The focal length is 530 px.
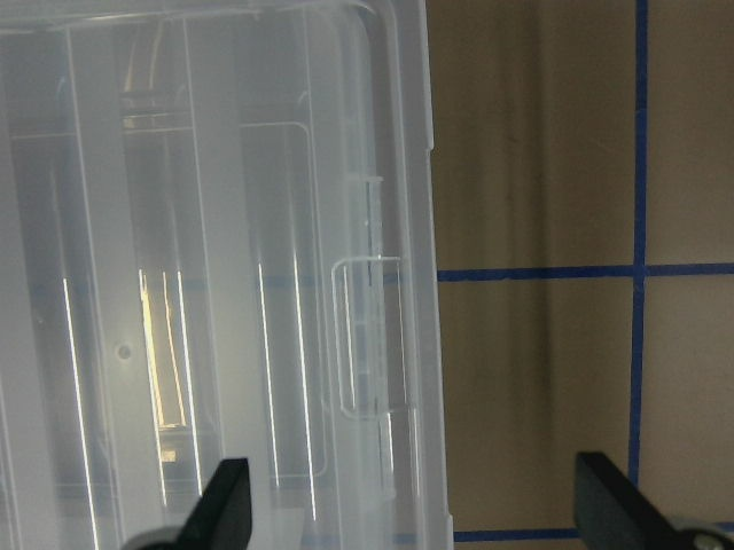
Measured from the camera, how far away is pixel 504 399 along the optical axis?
0.476 metres

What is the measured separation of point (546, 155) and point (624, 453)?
27.8 cm

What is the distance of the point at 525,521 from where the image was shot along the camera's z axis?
0.488 meters

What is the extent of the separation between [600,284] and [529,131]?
0.485 feet

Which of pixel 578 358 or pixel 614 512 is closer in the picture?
pixel 614 512

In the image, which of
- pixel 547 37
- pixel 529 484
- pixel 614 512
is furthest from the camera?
pixel 529 484

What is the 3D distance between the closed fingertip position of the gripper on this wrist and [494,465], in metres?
0.357

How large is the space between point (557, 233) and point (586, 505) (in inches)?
13.87

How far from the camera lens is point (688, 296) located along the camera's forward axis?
46.7 centimetres

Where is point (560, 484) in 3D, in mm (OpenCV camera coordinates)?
(170, 195, 484)

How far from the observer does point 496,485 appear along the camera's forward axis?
1.587ft

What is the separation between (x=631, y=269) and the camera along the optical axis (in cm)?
46.4

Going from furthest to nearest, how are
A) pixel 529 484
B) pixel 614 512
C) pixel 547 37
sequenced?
pixel 529 484 → pixel 547 37 → pixel 614 512

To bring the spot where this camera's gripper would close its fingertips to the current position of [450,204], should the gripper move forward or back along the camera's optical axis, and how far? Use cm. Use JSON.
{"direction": "forward", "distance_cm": 29.8}

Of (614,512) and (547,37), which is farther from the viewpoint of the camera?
(547,37)

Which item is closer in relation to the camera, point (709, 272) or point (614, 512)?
point (614, 512)

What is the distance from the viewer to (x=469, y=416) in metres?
0.477

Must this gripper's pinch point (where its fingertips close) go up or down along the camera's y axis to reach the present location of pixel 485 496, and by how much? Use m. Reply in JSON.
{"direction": "down", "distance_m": 0.147}

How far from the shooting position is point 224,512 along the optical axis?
0.120m

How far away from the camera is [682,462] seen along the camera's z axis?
48.2 centimetres

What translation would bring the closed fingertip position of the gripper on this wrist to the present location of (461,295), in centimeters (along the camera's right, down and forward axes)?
(6.6, -3.9, 30.6)

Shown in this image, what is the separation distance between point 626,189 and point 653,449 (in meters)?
0.237

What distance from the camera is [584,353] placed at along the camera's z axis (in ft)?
1.547

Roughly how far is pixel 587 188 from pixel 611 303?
0.103 meters

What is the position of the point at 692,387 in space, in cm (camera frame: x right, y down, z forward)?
(28.6, 10.5, 47.5)

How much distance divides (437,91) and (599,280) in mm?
216

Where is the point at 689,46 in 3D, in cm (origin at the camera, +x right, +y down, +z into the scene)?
(26.7, -19.0, 44.5)
